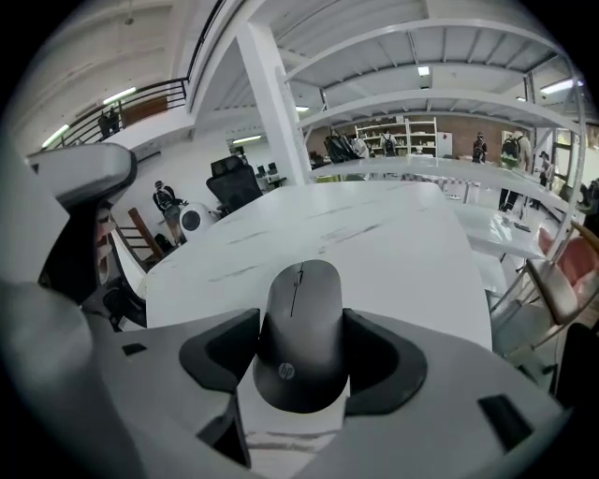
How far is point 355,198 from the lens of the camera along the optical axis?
34.8cm

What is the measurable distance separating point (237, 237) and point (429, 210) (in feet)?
1.39

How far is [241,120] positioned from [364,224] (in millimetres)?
4805

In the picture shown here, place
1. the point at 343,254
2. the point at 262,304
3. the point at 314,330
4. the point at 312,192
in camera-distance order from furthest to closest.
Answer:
the point at 312,192 → the point at 343,254 → the point at 262,304 → the point at 314,330

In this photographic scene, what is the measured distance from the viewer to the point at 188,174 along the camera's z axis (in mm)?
2952

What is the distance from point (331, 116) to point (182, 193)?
397.2 centimetres

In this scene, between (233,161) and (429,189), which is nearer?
(429,189)

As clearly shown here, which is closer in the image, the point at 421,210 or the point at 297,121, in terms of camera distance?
the point at 421,210

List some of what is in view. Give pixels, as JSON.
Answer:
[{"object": "dark grey computer mouse", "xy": [300, 312]}]

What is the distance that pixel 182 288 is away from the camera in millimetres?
208

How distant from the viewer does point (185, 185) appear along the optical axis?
297.4 centimetres

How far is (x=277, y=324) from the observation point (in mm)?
88

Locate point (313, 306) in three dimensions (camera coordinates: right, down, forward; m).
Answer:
(0.009, 0.046, 0.093)

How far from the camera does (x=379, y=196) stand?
32.5 cm

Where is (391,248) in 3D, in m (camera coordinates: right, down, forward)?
(0.124, 0.011, 0.173)

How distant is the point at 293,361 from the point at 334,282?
0.06m

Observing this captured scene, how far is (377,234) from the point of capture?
0.21m

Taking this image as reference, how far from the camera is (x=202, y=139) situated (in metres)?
2.91
